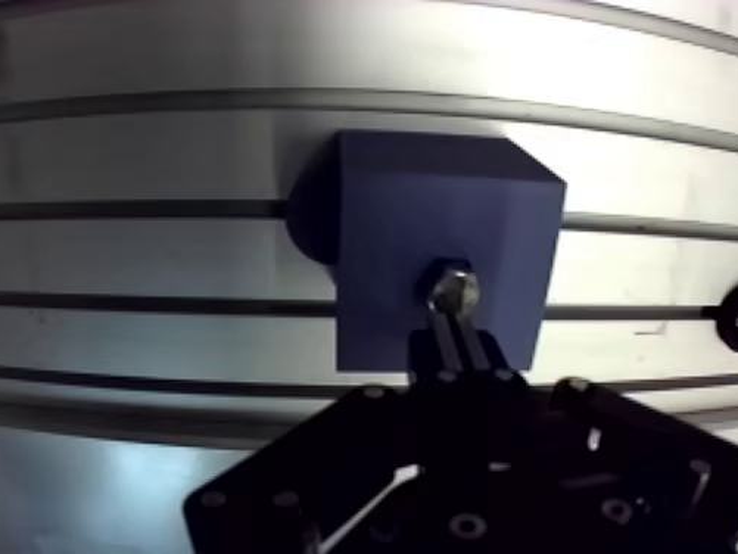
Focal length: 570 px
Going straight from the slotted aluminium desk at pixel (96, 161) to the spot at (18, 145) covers 4.4 centimetres.
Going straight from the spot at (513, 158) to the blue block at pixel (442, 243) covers 4.9 centimetres.
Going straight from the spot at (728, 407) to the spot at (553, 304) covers 17.6 centimetres.
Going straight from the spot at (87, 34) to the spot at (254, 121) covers 8.6 centimetres.
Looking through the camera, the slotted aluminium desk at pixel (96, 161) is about 23.3 centimetres away.
